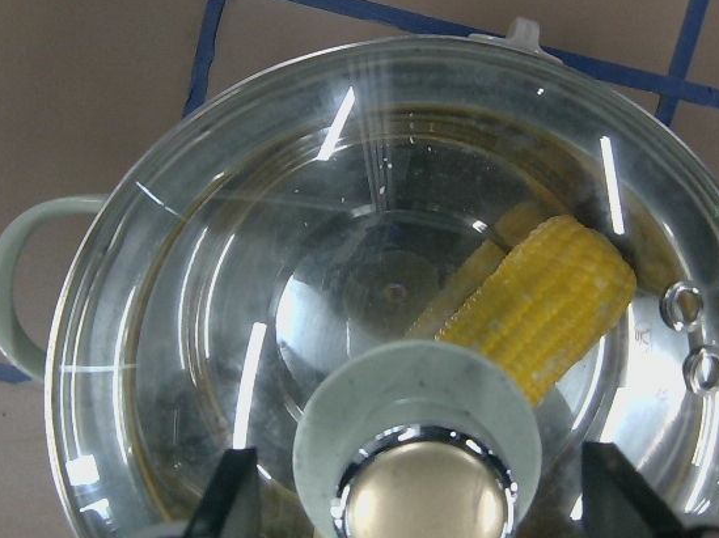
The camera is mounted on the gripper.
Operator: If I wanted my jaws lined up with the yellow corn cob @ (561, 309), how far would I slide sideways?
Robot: 6 cm to the right.
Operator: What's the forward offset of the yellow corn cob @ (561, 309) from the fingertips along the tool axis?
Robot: 8 cm along the approach axis.
